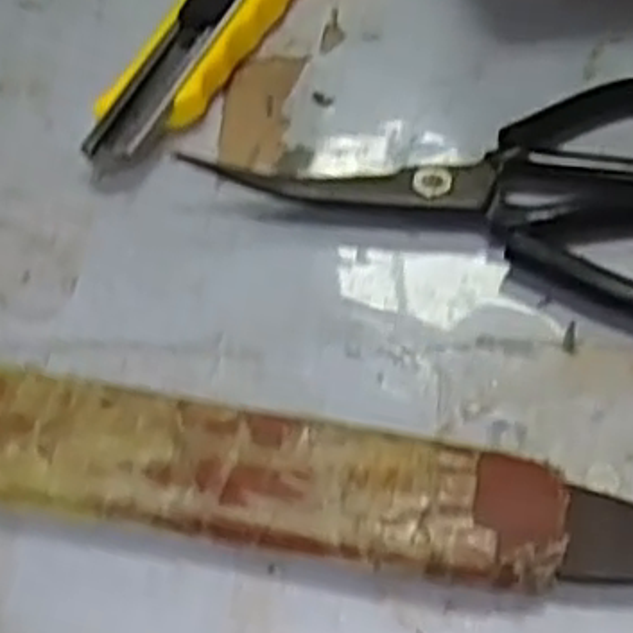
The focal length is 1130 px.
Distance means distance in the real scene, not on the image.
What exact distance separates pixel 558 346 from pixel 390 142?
0.094 metres

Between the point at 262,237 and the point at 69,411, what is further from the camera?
the point at 262,237

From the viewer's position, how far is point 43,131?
1.238 feet

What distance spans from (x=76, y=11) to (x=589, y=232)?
0.693ft

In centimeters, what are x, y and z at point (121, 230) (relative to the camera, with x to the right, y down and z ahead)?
(-6.1, -2.7, 34.8)

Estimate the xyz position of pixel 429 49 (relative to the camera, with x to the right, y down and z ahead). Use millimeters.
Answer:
(39, -93, 402)

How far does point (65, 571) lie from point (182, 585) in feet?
0.095

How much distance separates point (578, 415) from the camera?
299 millimetres

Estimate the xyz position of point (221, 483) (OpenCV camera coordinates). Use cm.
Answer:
(-2.3, 4.0, 26.8)

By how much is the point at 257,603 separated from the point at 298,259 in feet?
0.360

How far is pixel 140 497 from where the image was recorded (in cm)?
26.8

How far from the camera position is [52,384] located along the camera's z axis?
287 millimetres

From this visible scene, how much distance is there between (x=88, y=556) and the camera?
27.4 centimetres

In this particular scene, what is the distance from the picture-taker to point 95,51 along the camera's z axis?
40.5 centimetres

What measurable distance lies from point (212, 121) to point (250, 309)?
0.085 m

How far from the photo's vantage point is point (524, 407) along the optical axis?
302 millimetres

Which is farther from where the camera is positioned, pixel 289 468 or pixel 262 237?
pixel 262 237

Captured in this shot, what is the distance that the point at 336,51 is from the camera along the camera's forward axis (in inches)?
15.66

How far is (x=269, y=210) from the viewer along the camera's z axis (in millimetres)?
350

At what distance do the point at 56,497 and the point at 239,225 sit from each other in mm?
112
